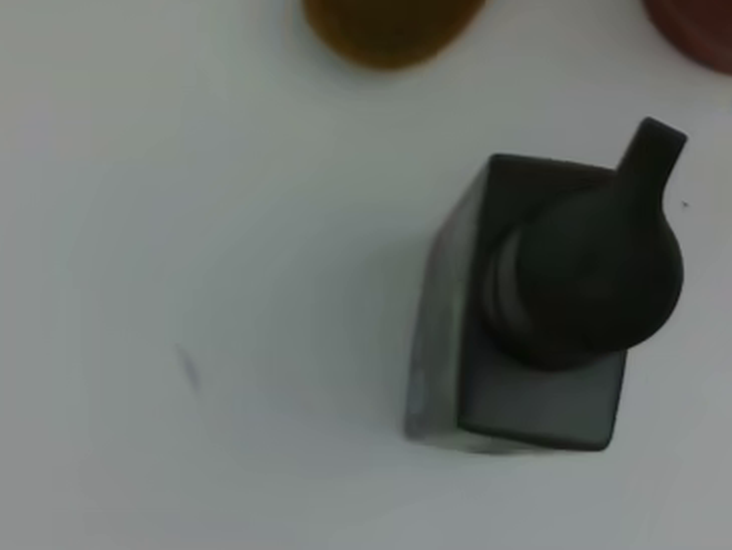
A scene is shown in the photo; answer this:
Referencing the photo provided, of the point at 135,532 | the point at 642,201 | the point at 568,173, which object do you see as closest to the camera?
the point at 642,201

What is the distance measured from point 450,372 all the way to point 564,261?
50mm

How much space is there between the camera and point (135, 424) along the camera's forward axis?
1.141 ft

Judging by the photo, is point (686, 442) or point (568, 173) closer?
point (568, 173)

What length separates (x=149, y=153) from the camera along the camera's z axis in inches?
14.20

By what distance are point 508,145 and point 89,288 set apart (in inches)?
5.20

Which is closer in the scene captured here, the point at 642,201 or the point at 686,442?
the point at 642,201

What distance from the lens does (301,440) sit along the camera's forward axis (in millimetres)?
351

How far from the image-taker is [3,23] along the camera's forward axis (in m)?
0.364

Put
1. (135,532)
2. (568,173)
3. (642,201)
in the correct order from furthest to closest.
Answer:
(135,532) → (568,173) → (642,201)

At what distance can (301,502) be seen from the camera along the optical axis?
0.348 meters

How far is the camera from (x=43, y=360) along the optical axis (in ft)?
1.144

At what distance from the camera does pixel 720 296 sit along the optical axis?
1.207 feet

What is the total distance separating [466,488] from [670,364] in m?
0.071

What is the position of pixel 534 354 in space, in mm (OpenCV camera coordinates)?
(34, 16, 250)

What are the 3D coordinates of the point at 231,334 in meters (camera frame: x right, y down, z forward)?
(-0.039, 0.017, 0.354)

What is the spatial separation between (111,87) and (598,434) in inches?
7.33

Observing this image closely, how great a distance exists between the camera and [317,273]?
0.359m

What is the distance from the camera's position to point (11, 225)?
13.95 inches

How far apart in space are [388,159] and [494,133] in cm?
3.3

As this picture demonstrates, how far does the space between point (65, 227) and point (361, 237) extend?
3.45 inches

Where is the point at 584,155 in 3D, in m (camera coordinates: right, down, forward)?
(0.066, -0.036, 0.370)

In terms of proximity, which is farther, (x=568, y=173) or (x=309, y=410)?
(x=309, y=410)
